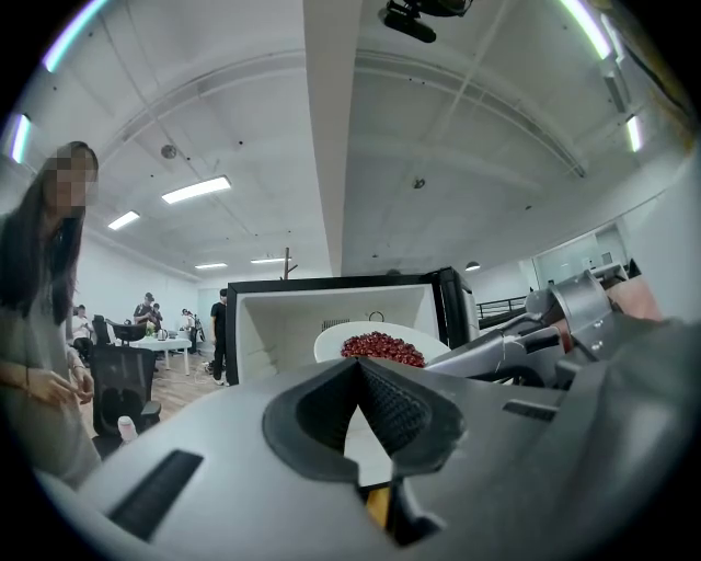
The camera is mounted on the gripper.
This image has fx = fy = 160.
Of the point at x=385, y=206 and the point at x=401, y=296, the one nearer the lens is the point at x=401, y=296.
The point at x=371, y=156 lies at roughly 2.25 meters from the camera.
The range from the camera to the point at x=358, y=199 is 3.19 meters.
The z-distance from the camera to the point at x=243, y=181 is 2.43 meters.
